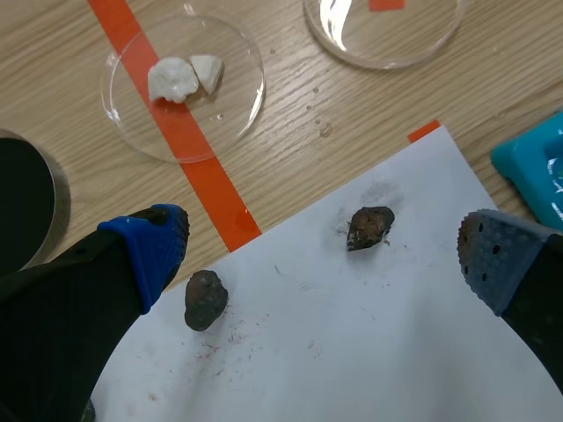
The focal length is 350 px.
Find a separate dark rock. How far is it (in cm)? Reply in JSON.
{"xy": [206, 294], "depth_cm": 16.7}
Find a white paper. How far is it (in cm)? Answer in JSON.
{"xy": [331, 334], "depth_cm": 17.9}
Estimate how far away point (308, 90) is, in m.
0.20
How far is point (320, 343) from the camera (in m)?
0.18
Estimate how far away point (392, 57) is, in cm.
19.5
